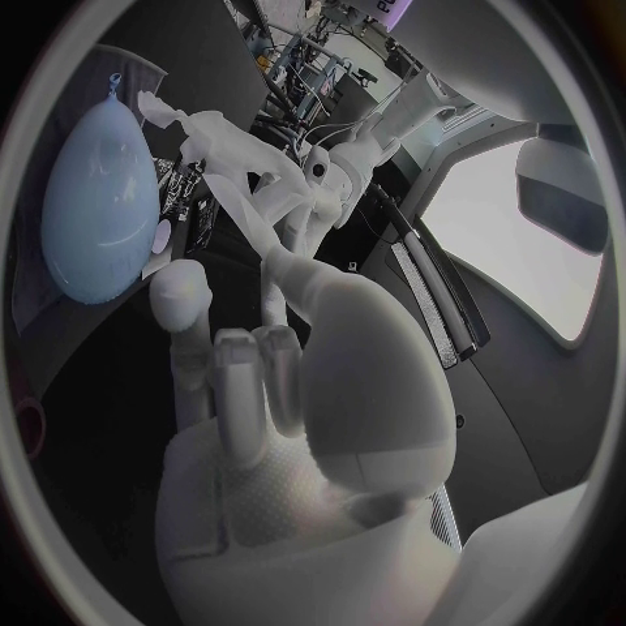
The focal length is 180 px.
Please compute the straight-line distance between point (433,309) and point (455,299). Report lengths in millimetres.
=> about 65 mm
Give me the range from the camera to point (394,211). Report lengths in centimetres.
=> about 54.0 cm
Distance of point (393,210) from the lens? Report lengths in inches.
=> about 21.4 in
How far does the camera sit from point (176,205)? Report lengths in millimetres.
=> about 372 mm
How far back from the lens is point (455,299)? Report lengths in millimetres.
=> about 353 mm
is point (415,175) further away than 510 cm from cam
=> no
